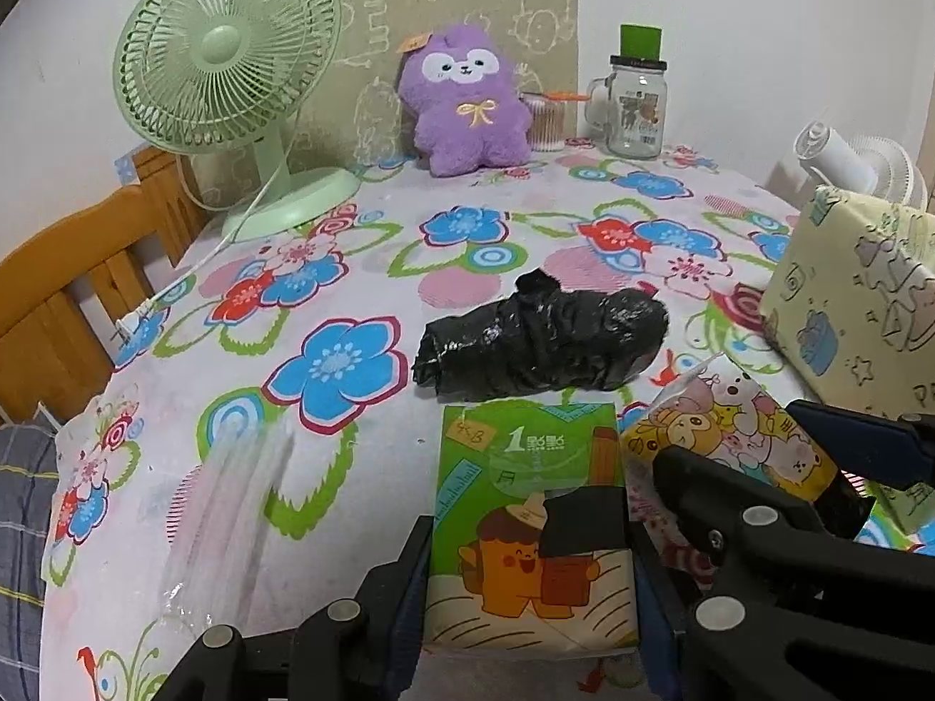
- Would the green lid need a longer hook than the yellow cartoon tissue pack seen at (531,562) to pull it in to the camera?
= yes
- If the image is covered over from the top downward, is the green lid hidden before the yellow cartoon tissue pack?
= yes
